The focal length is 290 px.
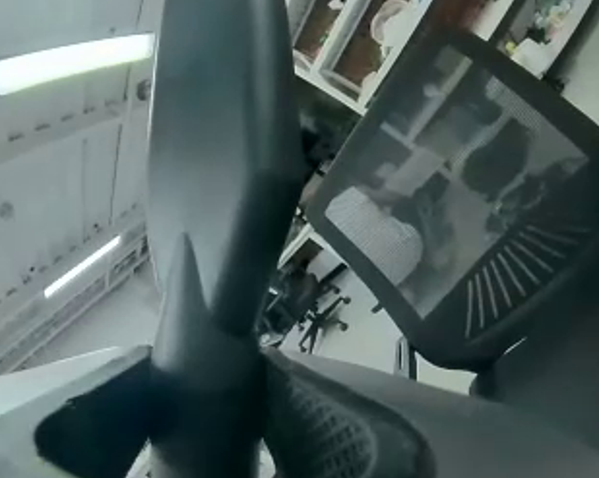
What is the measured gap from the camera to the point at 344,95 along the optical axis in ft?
6.856

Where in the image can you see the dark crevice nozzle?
(220, 151)

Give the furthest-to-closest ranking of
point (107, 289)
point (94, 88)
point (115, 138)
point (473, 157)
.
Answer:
point (107, 289), point (115, 138), point (94, 88), point (473, 157)

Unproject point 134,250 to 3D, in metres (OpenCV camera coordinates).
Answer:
(-2.947, 0.268, 4.777)

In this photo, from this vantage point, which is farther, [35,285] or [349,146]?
[35,285]

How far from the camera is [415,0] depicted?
166.6cm

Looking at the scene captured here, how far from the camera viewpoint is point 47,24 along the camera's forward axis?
3.708ft

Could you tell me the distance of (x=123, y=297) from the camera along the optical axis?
4.703m

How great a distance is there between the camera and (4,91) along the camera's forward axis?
907 mm

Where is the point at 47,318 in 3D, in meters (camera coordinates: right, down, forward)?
(-3.611, 1.324, 3.279)

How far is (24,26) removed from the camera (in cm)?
98.9

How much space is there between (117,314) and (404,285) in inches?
208.39

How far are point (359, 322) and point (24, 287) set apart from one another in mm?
3766

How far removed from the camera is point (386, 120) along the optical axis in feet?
1.856

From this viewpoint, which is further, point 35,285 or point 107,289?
point 107,289

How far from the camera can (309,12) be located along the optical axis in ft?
7.660

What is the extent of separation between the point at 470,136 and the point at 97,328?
5496 mm

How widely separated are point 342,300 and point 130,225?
10.398 ft
